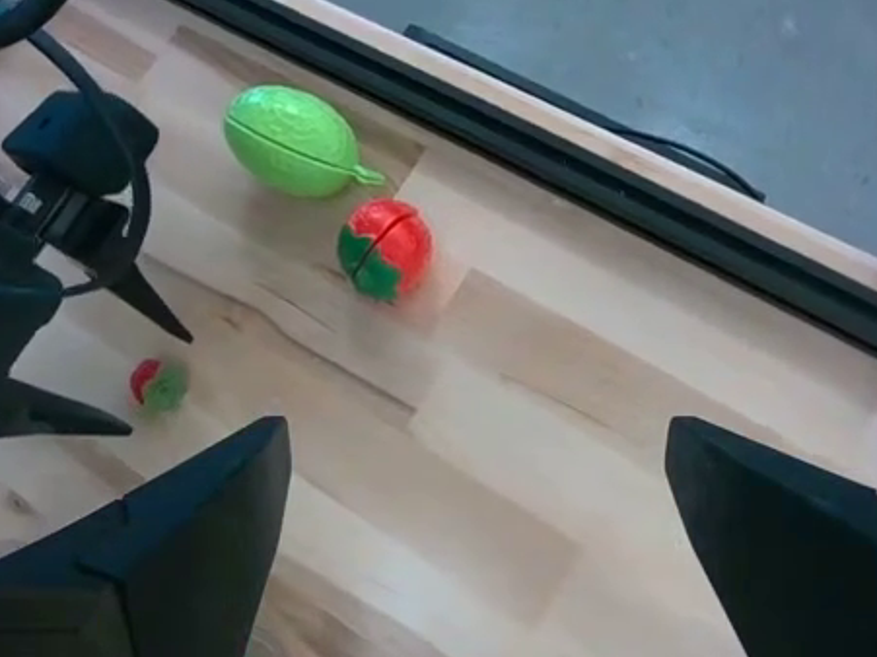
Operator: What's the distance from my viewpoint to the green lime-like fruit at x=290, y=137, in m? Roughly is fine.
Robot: Somewhere near 0.30 m.
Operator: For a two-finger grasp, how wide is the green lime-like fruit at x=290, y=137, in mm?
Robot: Around 51 mm, I'd say.
